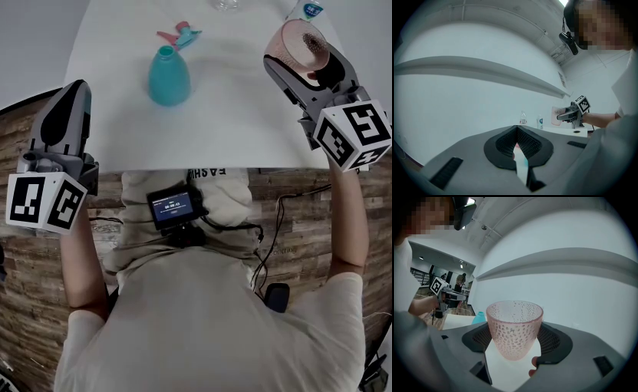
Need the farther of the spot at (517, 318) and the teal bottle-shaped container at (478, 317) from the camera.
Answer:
The teal bottle-shaped container at (478, 317) sits farther back.
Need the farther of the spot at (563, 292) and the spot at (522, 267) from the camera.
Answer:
The spot at (522, 267) sits farther back.
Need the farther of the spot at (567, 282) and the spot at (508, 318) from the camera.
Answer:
The spot at (567, 282) sits farther back.
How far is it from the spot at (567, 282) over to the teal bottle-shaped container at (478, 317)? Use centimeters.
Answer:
I'd say 67.1 cm.
